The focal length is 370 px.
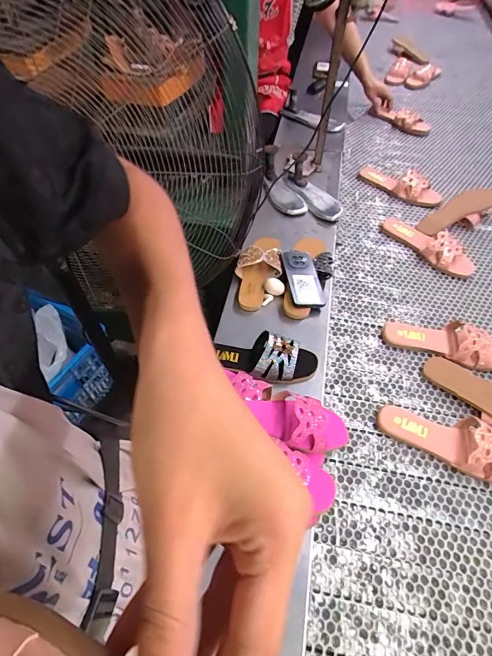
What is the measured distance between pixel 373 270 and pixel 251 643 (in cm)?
92.9

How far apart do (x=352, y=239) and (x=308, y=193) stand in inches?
8.42

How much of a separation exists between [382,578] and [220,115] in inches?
57.58

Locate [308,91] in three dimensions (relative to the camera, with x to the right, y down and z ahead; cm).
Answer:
(29.1, -111.1, 172.5)

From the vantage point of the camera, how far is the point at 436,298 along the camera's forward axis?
894 mm

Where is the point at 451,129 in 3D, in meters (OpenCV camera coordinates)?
(0.739, -0.711, 1.321)

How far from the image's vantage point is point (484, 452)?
0.613 meters

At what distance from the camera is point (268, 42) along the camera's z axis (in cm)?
164.4

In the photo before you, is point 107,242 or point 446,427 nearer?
point 107,242

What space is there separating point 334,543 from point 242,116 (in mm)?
1257

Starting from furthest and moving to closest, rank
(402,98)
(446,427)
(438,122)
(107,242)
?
(402,98), (438,122), (446,427), (107,242)

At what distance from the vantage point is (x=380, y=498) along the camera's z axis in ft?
2.055

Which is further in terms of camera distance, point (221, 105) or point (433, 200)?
point (221, 105)

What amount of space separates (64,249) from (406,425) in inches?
25.16

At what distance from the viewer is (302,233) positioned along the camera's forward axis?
1.023m

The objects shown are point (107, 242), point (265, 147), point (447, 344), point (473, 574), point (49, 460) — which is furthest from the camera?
point (265, 147)

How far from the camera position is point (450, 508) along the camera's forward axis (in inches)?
24.32

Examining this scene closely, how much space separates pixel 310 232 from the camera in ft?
3.368

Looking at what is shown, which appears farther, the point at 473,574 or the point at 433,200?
the point at 433,200

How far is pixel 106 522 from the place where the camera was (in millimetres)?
324

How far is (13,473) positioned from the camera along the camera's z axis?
21.0 centimetres

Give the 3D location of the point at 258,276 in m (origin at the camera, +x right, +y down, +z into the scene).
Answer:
(0.031, -0.122, 0.882)

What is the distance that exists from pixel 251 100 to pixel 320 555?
1.250 metres
